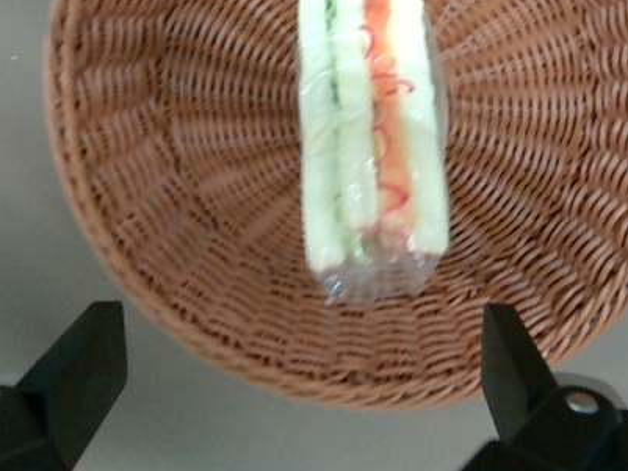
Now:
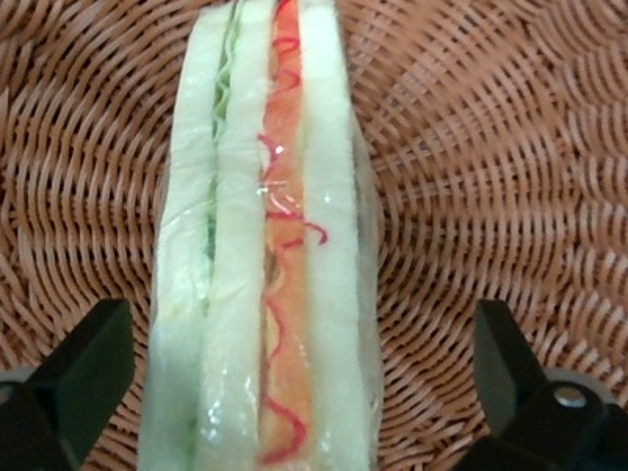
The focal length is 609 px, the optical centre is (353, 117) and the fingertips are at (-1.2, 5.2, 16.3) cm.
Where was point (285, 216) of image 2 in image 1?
[385, 76]
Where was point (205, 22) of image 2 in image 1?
out of view
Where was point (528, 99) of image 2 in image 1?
[554, 4]
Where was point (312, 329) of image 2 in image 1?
[407, 140]
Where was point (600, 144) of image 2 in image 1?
[609, 37]
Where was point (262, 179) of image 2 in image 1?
[366, 53]
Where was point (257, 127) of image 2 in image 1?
[360, 21]
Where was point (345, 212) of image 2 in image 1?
[425, 72]
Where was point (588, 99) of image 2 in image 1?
[599, 2]
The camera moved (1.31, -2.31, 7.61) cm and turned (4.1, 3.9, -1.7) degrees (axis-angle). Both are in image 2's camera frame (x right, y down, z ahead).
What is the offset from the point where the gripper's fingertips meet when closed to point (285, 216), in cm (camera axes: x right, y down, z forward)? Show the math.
In image 1: (385, 76)
Lens distortion: small
Corrected for the turn = (385, 76) rotated by (-4.1, -3.9, 1.7) degrees = (344, 120)
Disparity in y = 120 - 216 = -96 px
Pixels from centre = 120 - 117 = 3 px
Depth = (focal length × move down - pixels from centre × move ahead) / disparity = (609 × (-2.31) - 3 × 7.61) / (-96) = (-1406.79 - 22.83) / (-96) = -1429.62 / (-96) = 14.9 cm
Right of the camera = (x - centre x) × depth / focal length = (285 - 353) × 14.9 / 609 = -1.7 cm
Down from the camera = (y - centre y) × depth / focal length = (216 - 117) × 14.9 / 609 = 2.4 cm
From the fingertips = (right, down, depth) - fingertips = (-1.7, 2.4, 14.9) - (-1.2, 5.2, 16.3) = (-0.5, -2.8, -1.4) cm
Between the fingers? no
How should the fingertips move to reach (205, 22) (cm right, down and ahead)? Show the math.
In image 1: out of view, so can't triangulate
Estimated depth ≈ 19.3 cm
Right of the camera = (x - centre x) × depth / focal length = (205 - 353) × 19.3 / 609 = -4.7 cm
Down from the camera = (y - centre y) × depth / focal length = (22 - 117) × 19.3 / 609 = -3.0 cm
From the fingertips = (right, down, depth) - fingertips = (-4.7, -3.0, 19.3) - (-1.2, 5.2, 16.3) = (-3.5, -8.2, 3.0) cm
Between the fingers? no
